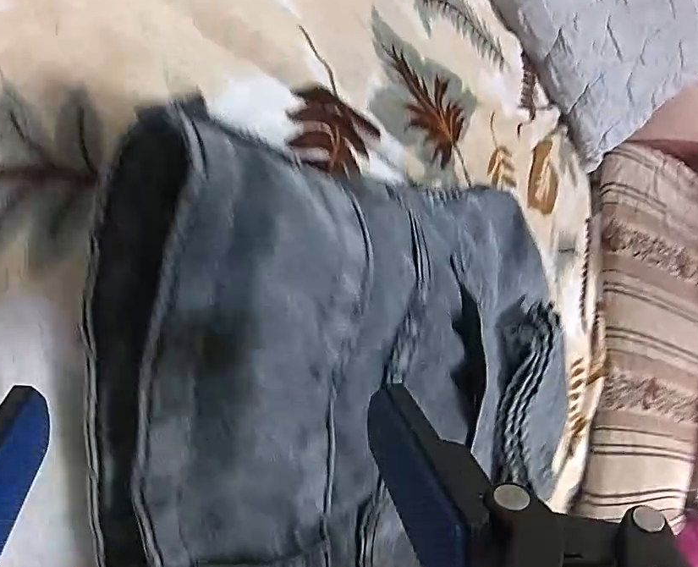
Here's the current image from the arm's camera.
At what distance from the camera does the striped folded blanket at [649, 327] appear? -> 32.8 in
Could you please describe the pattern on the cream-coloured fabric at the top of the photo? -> It has a printed pattern of leaves in brown, rust and grey-green tones.
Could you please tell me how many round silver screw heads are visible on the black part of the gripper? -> Two screw heads
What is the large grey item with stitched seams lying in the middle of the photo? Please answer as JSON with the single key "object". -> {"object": "grey denim garment"}
